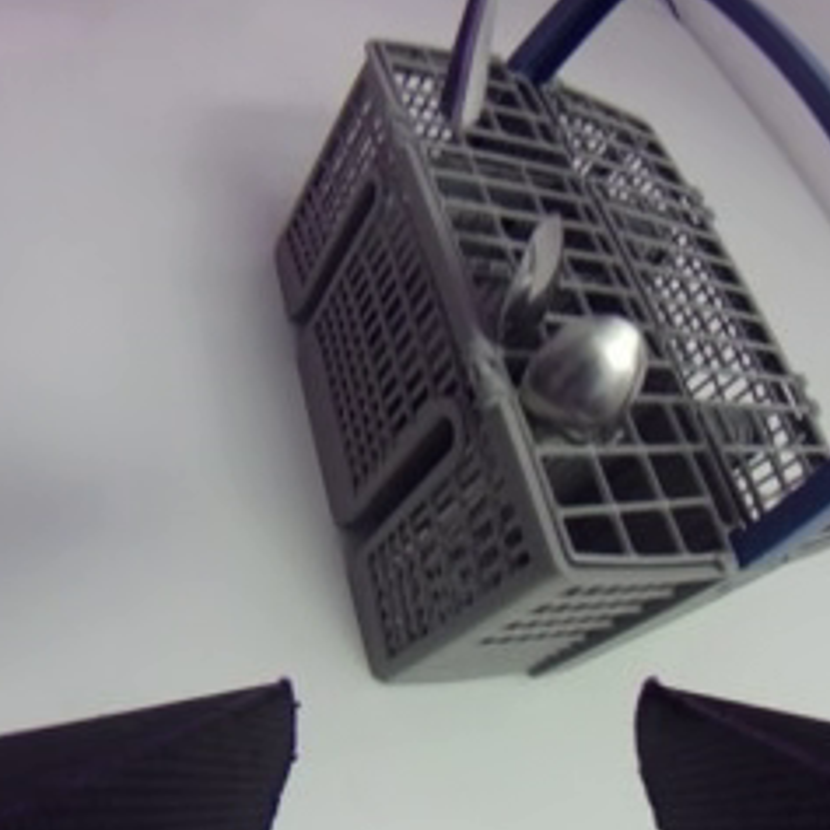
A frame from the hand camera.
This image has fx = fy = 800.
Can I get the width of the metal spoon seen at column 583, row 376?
The metal spoon seen at column 583, row 376 measures 2.7cm across.
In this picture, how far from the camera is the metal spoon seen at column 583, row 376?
The estimated depth of the metal spoon seen at column 583, row 376 from the camera is 19.6cm.
